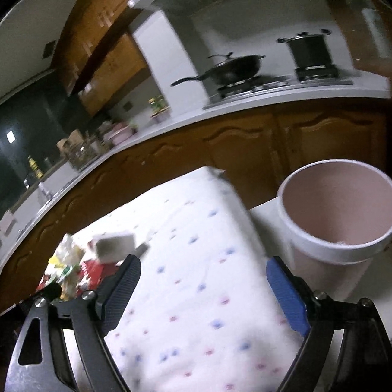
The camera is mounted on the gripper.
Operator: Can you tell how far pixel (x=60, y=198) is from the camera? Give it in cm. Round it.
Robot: Depth: 119 cm.
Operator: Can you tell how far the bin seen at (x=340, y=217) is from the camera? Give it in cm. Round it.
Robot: Depth: 30 cm.
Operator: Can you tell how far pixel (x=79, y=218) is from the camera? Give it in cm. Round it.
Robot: Depth: 128 cm.
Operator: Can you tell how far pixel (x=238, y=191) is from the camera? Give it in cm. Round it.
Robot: Depth: 98 cm.
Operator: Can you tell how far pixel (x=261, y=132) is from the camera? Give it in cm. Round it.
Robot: Depth: 69 cm.
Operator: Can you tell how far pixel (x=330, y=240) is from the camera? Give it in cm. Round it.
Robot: Depth: 34 cm.
